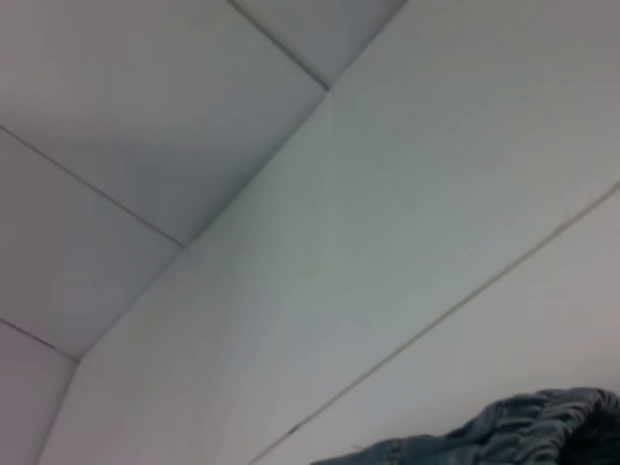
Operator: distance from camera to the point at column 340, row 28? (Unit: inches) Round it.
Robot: About 32 inches.
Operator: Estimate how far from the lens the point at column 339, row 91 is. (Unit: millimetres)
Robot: About 866 millimetres.
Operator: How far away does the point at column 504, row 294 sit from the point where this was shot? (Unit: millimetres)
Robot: About 363 millimetres.
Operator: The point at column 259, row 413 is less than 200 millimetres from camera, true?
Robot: No.
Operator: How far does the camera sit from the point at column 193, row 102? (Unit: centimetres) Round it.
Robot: About 87 centimetres.
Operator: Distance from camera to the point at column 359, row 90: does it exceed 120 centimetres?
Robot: No.
